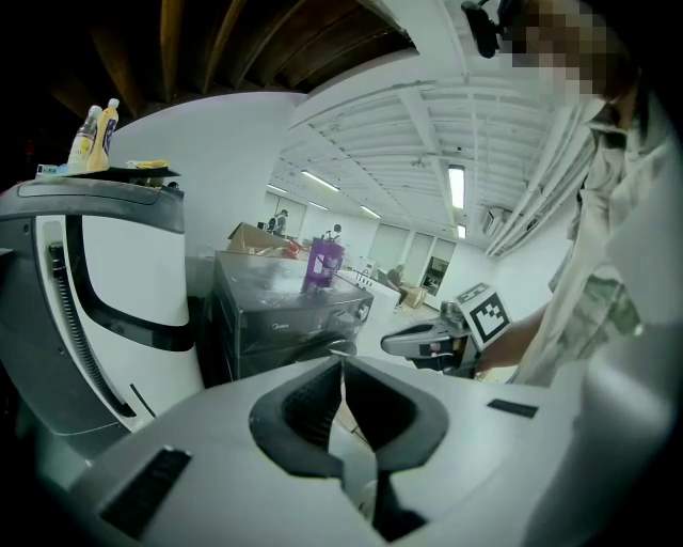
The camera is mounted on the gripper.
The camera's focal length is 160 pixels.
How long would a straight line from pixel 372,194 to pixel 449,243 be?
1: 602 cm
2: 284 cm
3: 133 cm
2
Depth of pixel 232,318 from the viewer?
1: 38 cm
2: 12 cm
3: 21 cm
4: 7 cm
1
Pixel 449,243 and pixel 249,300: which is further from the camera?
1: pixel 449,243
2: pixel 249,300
1
